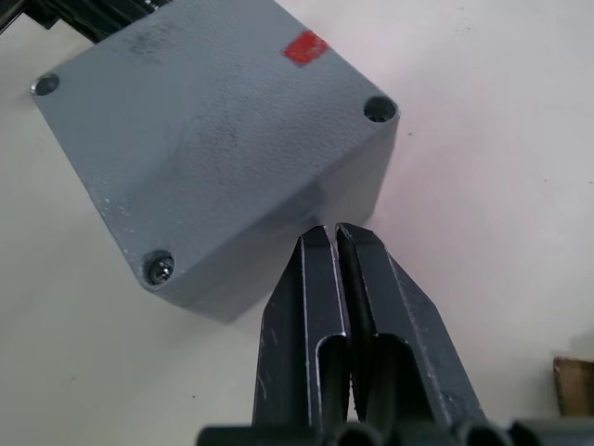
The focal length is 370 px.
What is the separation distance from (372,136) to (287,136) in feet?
0.065

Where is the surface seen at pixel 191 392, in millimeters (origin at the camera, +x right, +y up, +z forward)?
(-33, -54, 114)

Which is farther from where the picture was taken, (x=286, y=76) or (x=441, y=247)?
(x=441, y=247)

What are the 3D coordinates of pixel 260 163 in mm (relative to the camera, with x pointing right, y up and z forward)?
(-8, 13, 83)

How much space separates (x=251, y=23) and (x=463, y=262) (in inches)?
3.93

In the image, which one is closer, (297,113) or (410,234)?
(297,113)

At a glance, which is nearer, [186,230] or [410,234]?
[186,230]

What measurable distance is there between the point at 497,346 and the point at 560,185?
0.064m

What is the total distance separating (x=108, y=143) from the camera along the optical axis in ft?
0.292

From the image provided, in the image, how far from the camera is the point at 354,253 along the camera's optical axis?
87 millimetres

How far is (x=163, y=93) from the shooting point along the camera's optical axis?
0.093 m

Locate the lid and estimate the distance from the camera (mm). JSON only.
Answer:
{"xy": [200, 130], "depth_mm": 88}

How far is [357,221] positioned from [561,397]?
0.078 meters

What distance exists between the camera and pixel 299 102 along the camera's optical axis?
0.290ft

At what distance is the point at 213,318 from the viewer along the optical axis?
10.5cm

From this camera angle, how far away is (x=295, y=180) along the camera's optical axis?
0.080 meters

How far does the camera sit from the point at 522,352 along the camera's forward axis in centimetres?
11.0

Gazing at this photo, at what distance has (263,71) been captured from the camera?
9.3 cm
